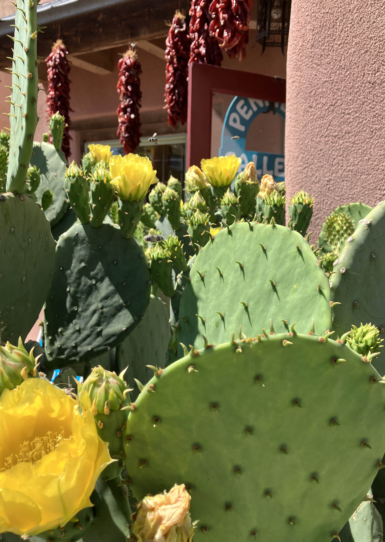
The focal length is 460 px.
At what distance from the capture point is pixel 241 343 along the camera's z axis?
544 mm

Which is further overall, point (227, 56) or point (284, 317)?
point (227, 56)

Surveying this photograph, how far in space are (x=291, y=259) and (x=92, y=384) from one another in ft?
1.43

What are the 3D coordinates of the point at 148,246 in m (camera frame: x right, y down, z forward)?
(-0.19, -0.11, 2.01)

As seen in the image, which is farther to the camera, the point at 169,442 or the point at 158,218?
the point at 158,218

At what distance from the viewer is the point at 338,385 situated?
1.85 feet

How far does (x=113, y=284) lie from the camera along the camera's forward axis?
1.16 m

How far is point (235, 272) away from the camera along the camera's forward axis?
888 millimetres

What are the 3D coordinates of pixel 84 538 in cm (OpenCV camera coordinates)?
(-14, 34, 59)

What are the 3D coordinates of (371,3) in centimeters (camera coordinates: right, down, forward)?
(81, -120, 205)

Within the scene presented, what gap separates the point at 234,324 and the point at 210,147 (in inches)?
95.6

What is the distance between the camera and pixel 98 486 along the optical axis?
0.58 metres

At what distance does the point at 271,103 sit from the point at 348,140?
1148 millimetres

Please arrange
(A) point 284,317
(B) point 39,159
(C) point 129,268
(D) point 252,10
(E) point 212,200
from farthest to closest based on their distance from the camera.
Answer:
(D) point 252,10
(B) point 39,159
(E) point 212,200
(C) point 129,268
(A) point 284,317

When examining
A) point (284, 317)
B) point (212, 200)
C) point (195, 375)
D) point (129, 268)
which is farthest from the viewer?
point (212, 200)

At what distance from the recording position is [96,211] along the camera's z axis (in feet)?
3.74

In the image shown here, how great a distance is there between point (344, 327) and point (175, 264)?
48 centimetres

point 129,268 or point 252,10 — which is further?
point 252,10

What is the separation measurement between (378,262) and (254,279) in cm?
30

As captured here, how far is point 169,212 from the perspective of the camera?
1646mm

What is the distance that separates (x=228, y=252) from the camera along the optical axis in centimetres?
91

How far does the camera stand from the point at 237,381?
0.55m

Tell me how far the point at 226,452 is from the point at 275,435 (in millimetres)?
64
